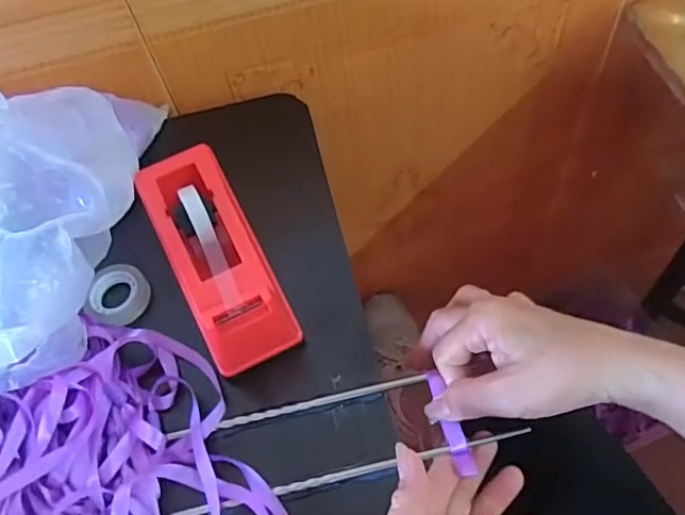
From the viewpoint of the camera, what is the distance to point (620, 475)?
1.584ft

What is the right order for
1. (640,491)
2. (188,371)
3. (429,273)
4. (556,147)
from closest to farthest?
1. (188,371)
2. (640,491)
3. (556,147)
4. (429,273)

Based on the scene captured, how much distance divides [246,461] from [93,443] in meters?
0.095

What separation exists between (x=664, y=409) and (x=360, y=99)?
1.377ft

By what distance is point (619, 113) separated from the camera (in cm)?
73.2

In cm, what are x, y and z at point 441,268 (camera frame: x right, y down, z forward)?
(17.0, 1.9, 101.0)

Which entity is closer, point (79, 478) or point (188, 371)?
point (79, 478)

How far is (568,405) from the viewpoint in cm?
32.2

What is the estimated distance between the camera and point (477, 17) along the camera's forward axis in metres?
0.572

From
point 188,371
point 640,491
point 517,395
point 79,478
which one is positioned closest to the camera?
point 517,395

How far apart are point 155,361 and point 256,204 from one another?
7.00 inches

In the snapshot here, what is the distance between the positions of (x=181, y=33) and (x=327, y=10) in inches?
5.08

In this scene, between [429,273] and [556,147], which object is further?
[429,273]

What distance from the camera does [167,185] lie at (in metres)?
0.414

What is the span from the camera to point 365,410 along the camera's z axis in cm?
38.6

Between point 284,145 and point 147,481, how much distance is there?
319mm

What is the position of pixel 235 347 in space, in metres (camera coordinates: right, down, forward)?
(-0.068, 0.058, 0.379)

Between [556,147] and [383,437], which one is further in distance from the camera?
[556,147]

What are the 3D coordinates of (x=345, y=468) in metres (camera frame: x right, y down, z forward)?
(0.002, 0.132, 0.371)

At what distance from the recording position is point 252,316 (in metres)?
0.358

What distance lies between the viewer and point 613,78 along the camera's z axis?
0.677 m

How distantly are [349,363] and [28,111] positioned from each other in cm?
30.0

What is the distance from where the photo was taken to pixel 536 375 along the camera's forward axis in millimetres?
320
